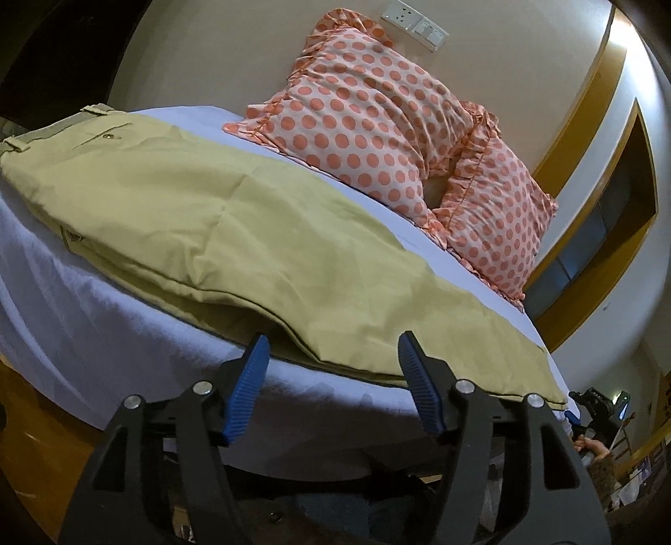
How far away does point (385, 286) sit from the point where this was shot?
About 24.5 cm.
Give me the range from the camera to point (498, 113).
About 53.9 cm.
How far is point (258, 306) away from point (530, 240)?
About 77.8 cm.
What's the camera's distance to point (258, 306)?
About 11.3 cm.
